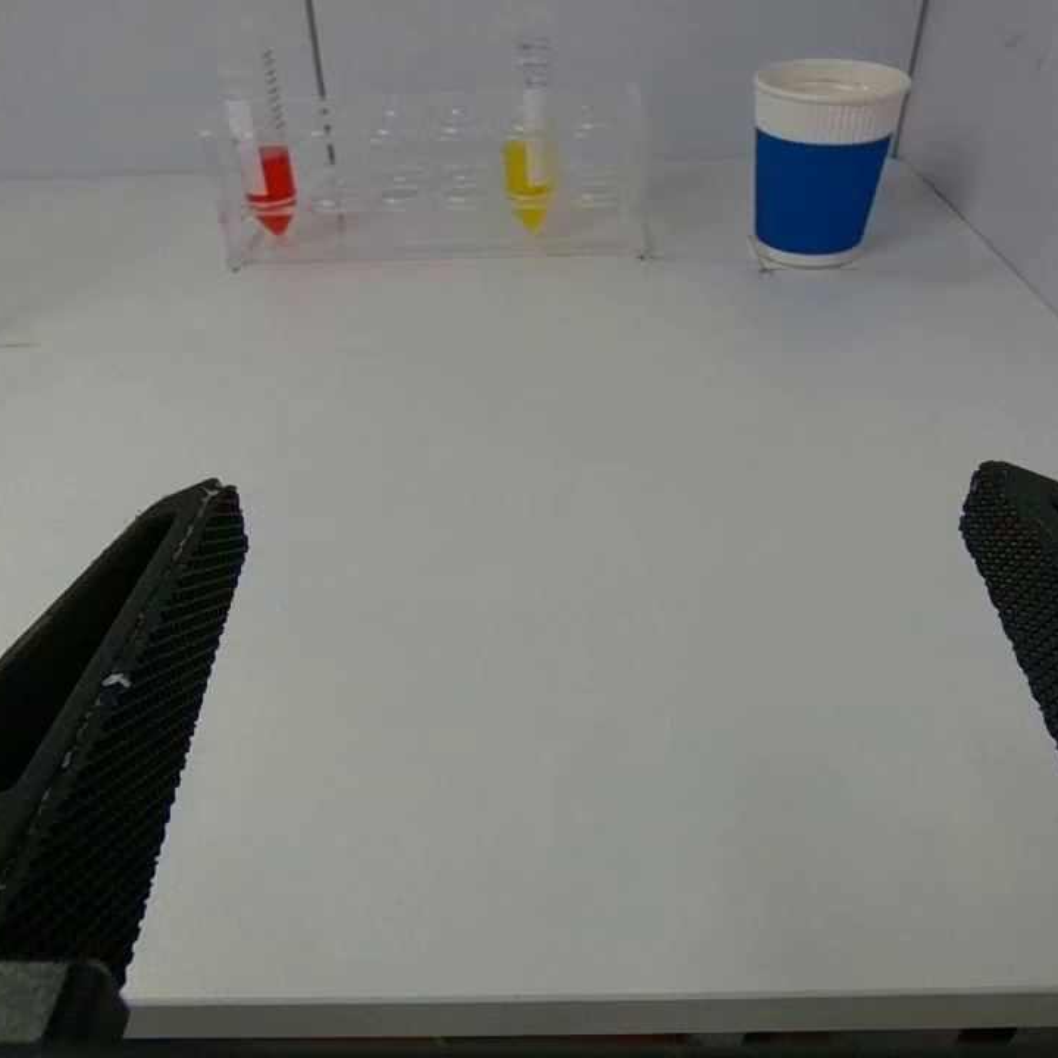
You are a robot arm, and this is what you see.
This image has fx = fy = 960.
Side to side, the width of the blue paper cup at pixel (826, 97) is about 0.063 metres.
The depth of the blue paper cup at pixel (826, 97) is 0.456 metres.
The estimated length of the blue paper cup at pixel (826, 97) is 0.110 metres.
